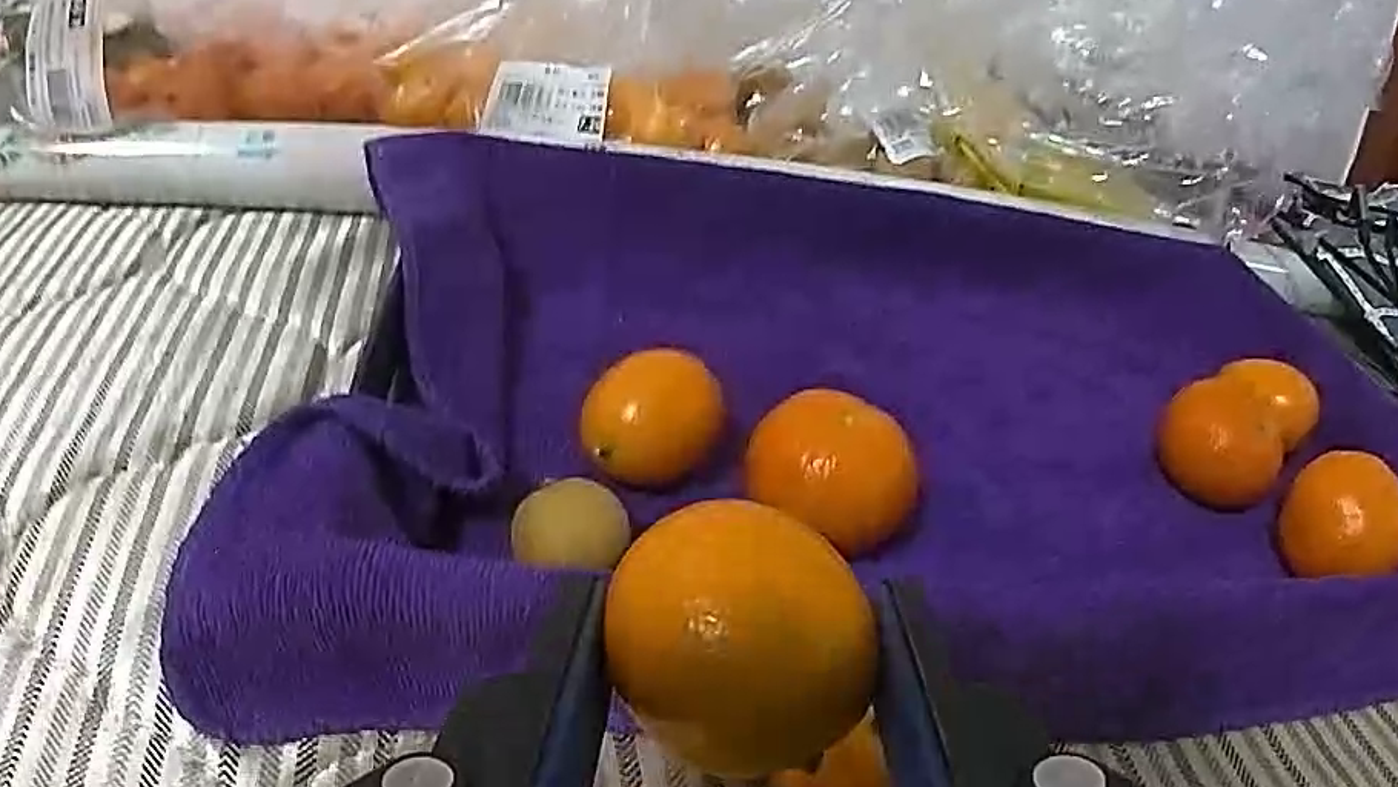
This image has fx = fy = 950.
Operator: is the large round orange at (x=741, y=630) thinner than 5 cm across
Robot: yes
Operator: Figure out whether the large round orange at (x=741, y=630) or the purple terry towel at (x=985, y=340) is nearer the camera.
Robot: large round orange
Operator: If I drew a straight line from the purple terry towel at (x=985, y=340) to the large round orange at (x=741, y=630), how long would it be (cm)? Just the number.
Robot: 24.8
